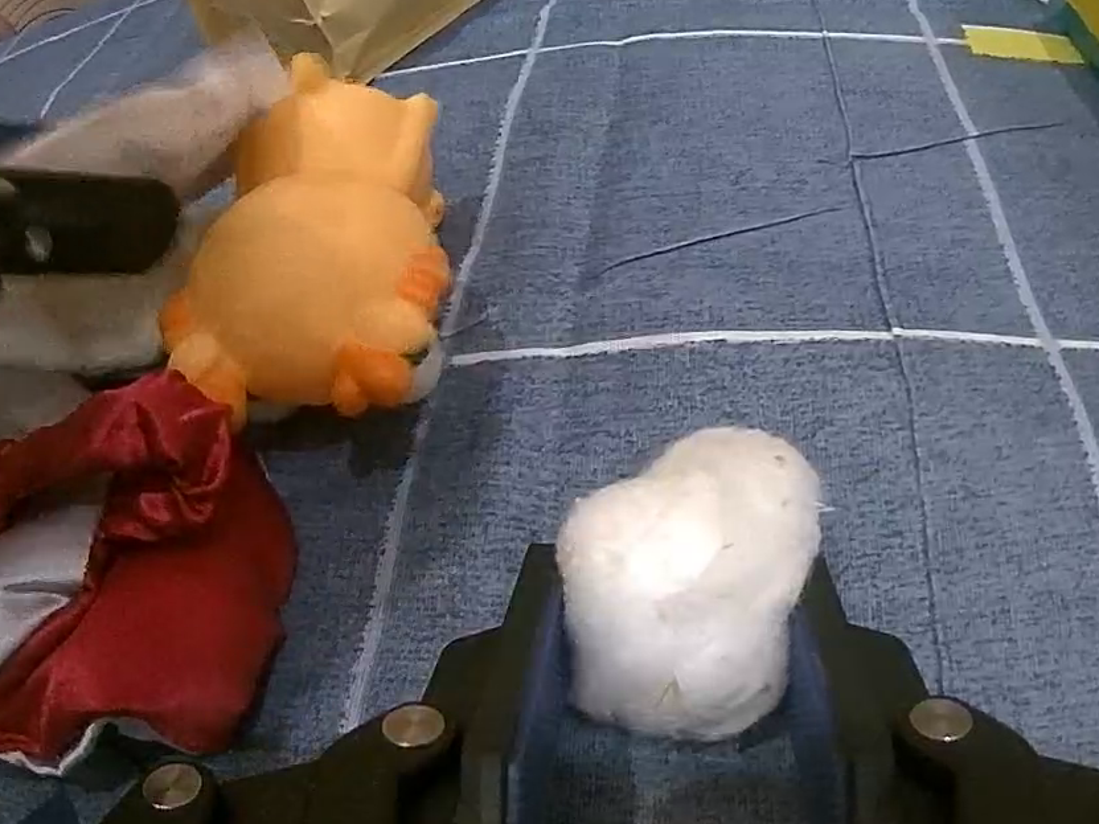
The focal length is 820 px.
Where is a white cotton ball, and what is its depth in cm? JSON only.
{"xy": [688, 558], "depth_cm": 10.1}
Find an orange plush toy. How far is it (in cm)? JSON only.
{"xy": [314, 290], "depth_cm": 12.9}
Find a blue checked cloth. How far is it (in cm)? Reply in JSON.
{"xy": [733, 176], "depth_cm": 19.0}
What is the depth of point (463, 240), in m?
0.184
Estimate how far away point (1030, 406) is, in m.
0.141
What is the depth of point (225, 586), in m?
0.111
